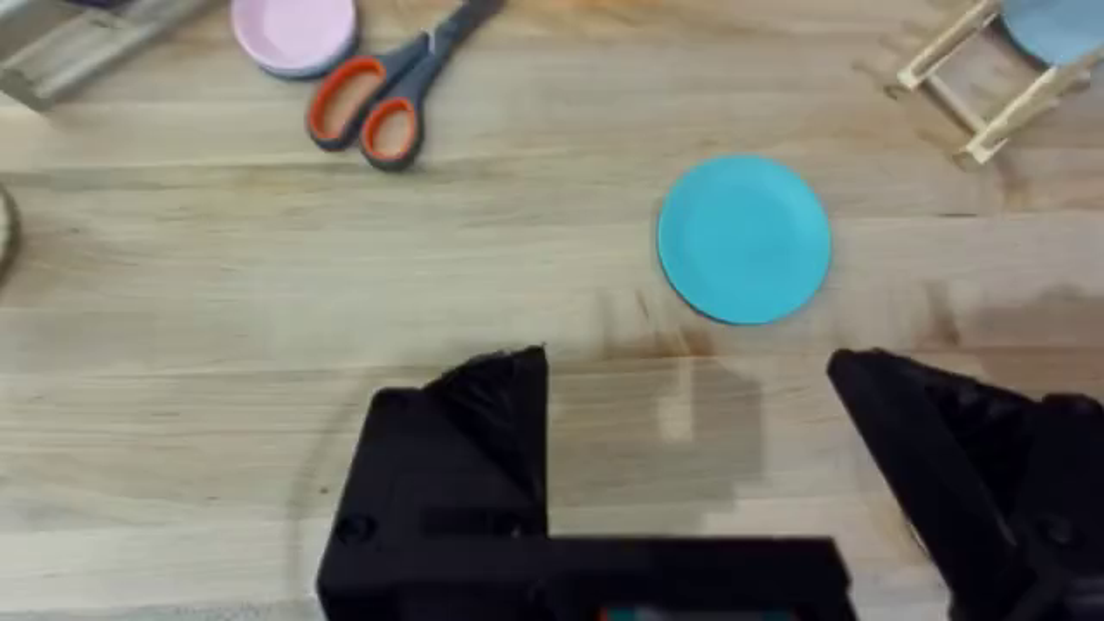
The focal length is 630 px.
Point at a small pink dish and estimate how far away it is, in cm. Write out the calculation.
Location: (295, 28)
Edge pixels: (237, 39), (356, 39)
Size in the image = 356 - 237 = 119 px
Actual size ≈ 7.8 cm
Distance from the camera = focal length × actual size / size in the image = 630 × 7.8 / 119 = 41.3 cm
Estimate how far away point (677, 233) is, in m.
0.415
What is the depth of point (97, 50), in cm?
41.8
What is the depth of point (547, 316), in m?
0.410
